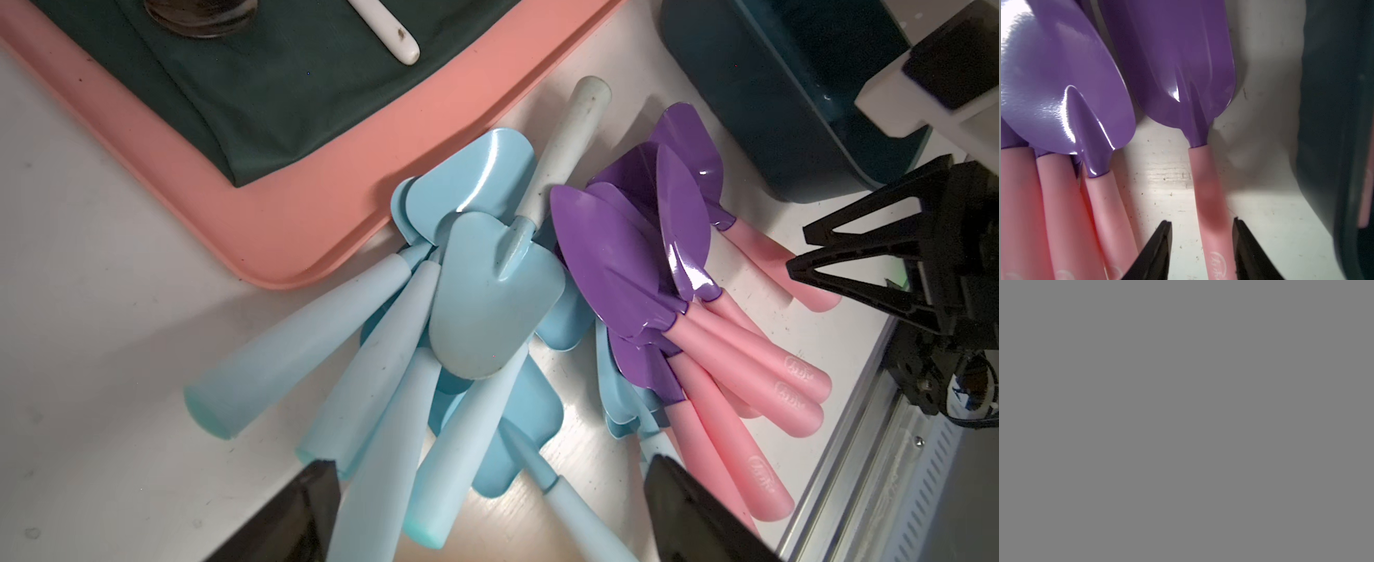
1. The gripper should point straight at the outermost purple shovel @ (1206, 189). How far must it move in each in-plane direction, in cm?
right 0.3 centimeters, up 1.1 centimeters
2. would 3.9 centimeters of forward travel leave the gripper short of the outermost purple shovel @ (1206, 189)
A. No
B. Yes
A.
